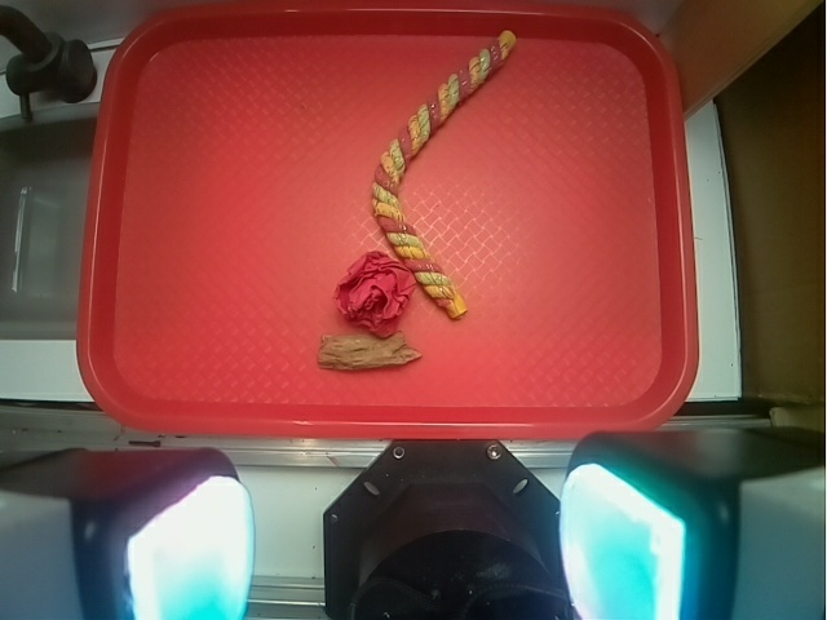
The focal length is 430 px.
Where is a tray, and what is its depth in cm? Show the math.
Position in the image: (154, 233)
Endpoints: (87, 219), (690, 219)
Span in the image = 690 - 87 = 603 px
Actual span ≈ 41.0 cm
Distance from the camera = focal length · actual span / span in the image = 430 · 41.0 / 603 = 29.2 cm
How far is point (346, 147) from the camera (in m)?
0.289
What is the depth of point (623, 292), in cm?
27.8
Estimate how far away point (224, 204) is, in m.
0.290
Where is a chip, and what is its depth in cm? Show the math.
Position in the image: (368, 351)
Endpoints: (318, 354), (416, 350)
Span in the image = √((416 - 318)² + (354 - 350)²) = 98 px
Actual span ≈ 6.2 cm
Distance from the camera = focal length · actual span / span in the image = 430 · 6.2 / 98 = 27.2 cm
